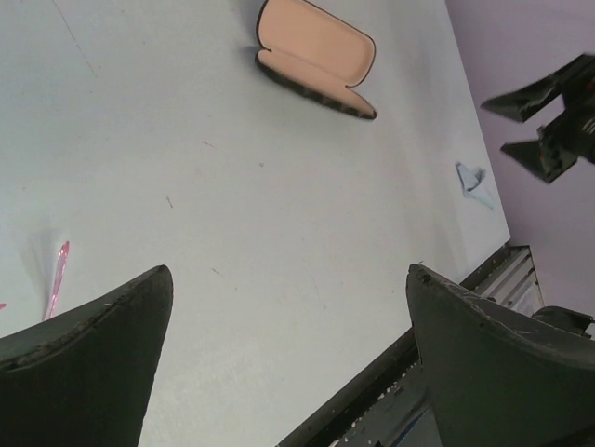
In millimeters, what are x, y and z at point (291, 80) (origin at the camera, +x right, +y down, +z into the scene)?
(-6, -147, 413)

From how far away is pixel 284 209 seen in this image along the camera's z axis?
40.7 cm

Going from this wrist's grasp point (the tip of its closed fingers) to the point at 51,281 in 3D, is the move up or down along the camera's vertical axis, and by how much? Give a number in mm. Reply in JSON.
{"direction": "down", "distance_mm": 21}

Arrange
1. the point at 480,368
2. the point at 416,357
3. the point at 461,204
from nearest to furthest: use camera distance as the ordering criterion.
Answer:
the point at 480,368, the point at 416,357, the point at 461,204

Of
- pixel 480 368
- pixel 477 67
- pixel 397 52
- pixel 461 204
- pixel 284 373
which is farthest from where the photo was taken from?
pixel 477 67

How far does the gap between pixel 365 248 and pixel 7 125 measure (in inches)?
14.35

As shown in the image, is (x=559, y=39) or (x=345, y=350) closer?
(x=345, y=350)

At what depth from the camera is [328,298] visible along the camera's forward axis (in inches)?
16.88

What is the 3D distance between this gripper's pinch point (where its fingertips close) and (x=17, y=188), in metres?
0.22

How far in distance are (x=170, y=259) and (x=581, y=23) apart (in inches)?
28.72

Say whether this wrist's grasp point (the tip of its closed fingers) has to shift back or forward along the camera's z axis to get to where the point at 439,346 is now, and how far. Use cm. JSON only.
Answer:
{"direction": "back", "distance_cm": 3.4}

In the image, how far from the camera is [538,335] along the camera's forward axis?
8.0cm

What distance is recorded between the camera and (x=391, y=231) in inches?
20.44

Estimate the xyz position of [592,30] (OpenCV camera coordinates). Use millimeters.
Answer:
(467, -305, 632)

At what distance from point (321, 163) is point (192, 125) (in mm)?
156

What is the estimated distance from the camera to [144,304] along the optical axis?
11.8cm

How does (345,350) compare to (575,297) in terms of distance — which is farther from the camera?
(575,297)

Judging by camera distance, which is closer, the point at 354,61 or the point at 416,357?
the point at 354,61

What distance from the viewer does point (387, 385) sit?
471 millimetres

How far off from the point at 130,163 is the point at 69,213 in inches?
2.37

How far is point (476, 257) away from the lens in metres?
0.66

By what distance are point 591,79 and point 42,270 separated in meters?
0.58

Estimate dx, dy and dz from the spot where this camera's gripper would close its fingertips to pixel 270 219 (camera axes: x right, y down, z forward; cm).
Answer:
(-2.4, -2.2, 24.3)

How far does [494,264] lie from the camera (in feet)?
2.31

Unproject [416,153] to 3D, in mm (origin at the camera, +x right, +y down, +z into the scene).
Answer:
(175, -103, 587)

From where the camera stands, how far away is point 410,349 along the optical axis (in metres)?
0.51

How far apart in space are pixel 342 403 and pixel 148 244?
264mm
